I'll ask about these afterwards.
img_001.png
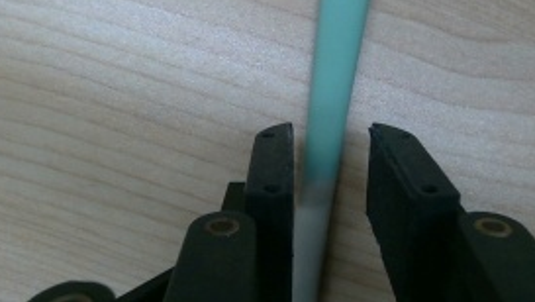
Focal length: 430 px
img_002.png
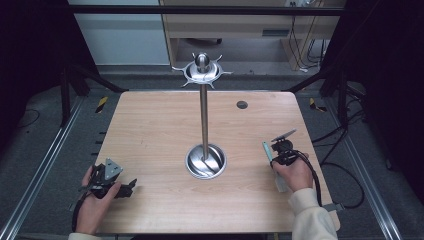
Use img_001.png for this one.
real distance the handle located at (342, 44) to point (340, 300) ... 69 millimetres.
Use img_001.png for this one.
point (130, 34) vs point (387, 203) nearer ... Point (387, 203).
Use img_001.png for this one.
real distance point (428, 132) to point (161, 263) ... 82 millimetres.
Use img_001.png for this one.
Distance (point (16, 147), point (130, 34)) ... 45 millimetres.
